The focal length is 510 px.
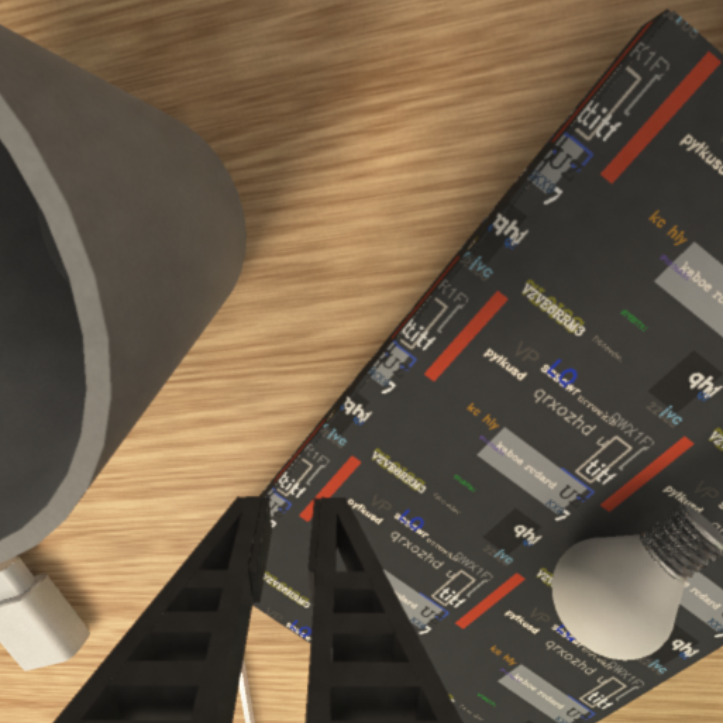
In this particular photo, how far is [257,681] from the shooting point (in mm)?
189

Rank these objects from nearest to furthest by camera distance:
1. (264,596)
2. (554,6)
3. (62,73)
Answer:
(62,73)
(554,6)
(264,596)

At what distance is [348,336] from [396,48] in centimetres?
6.6

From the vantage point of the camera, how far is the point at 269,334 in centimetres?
13.7

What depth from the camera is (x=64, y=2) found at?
0.114m

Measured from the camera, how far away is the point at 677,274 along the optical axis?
10.4cm

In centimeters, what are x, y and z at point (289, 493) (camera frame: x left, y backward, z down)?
(2.0, -13.9, 3.6)

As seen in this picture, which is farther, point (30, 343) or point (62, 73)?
point (30, 343)

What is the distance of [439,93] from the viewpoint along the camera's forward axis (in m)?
0.110

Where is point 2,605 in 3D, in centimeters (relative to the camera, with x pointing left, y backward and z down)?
(12.3, -17.5, 8.3)

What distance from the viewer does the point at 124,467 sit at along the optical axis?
0.161 meters

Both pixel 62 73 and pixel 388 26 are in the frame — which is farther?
pixel 388 26

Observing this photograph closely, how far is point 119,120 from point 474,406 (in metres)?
0.091

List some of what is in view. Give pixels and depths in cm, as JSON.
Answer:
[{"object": "plug", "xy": [27, 615], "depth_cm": 17.4}, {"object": "cup", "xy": [123, 260], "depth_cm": 6.0}, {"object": "book", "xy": [560, 402], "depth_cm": 11.8}, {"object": "bulb", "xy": [632, 584], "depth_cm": 10.9}]

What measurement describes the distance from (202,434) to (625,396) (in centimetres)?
11.4

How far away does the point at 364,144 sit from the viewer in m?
0.116

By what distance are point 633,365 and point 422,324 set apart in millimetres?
47

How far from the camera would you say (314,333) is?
0.135m
